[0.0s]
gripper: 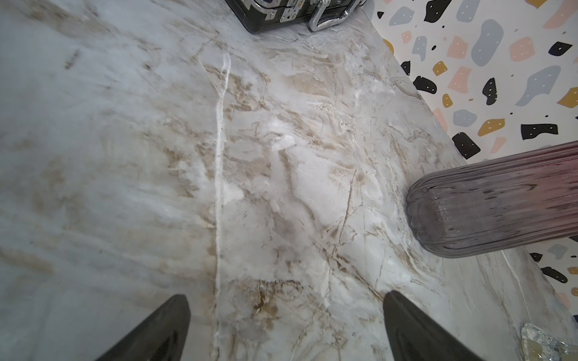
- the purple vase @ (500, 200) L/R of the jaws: right
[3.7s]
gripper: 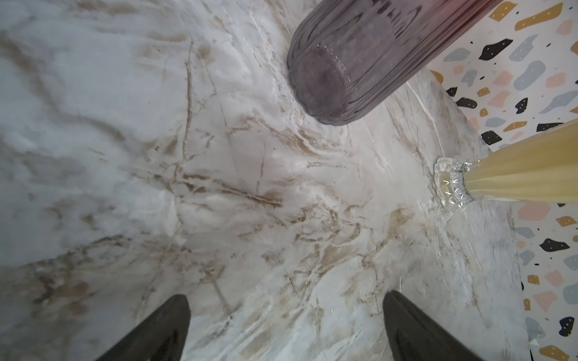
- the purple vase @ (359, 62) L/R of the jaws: right
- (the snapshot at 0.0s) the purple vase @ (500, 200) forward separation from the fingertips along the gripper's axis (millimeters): 108
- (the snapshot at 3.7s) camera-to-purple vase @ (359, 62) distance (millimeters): 157
